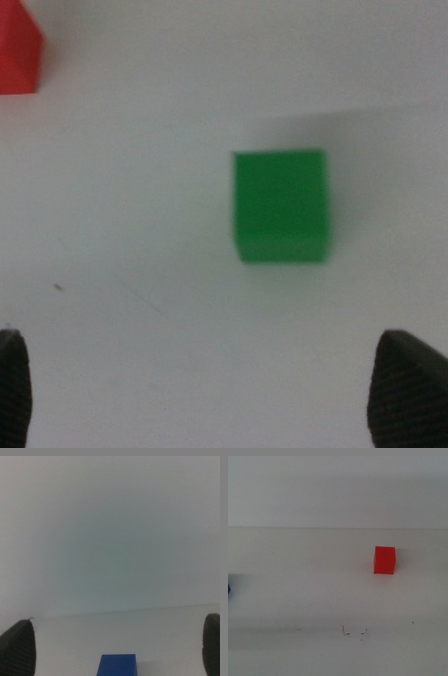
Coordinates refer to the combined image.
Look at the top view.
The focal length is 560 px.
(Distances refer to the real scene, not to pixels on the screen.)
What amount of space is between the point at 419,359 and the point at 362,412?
0.23 m

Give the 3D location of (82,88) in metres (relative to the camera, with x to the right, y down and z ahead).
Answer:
(-0.101, -0.097, 0.395)

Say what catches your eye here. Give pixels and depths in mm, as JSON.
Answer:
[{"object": "green cube", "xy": [280, 204], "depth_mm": 300}]

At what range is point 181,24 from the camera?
403 millimetres

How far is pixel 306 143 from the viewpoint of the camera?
1.193 ft

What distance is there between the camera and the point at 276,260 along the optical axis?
33.6cm

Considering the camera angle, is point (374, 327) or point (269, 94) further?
point (269, 94)

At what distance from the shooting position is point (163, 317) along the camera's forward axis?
1.114ft

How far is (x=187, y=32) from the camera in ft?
1.31

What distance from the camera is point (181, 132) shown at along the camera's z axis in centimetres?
37.6

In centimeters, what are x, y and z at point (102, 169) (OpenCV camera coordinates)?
(-8.2, -3.7, 37.3)

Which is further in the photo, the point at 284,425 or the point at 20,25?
the point at 20,25

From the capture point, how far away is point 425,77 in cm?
36.9

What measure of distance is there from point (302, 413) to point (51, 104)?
0.866ft

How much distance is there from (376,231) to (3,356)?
0.903ft

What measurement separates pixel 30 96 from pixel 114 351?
194mm

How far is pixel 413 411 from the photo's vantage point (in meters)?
0.10

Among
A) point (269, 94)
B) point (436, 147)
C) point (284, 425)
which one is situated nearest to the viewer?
point (284, 425)
